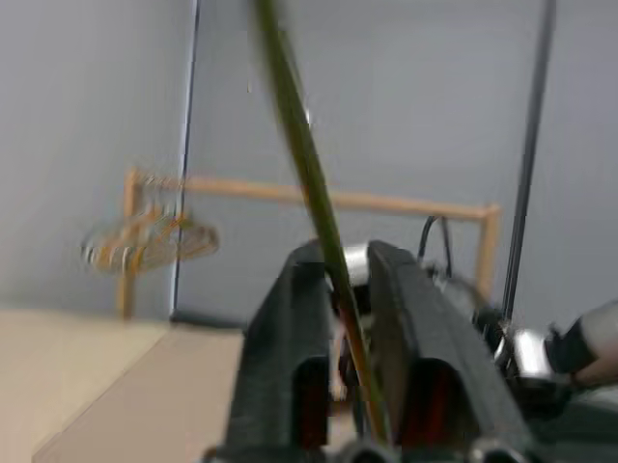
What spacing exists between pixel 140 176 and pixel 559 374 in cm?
79.5

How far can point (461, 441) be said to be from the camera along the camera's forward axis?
6.1 cm

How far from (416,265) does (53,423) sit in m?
0.520

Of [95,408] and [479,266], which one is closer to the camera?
[95,408]

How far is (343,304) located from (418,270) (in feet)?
0.058

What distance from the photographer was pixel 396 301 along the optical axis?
0.232 ft

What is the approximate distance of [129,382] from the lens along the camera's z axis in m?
0.540

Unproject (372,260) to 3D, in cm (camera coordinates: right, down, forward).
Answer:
(1.5, 0.7, 8.8)

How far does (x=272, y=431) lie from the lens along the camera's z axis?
56mm

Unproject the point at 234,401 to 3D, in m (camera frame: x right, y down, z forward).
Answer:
(-0.012, 0.028, 0.061)

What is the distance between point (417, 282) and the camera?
0.075 metres

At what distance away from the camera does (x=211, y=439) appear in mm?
437

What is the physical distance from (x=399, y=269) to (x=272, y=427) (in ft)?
0.130

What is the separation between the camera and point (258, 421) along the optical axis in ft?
0.188

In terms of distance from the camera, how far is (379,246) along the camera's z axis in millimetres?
90

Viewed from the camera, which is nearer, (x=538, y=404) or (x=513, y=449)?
(x=513, y=449)

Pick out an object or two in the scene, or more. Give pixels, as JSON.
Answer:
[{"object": "wire", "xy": [309, 173]}]

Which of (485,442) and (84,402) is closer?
(485,442)
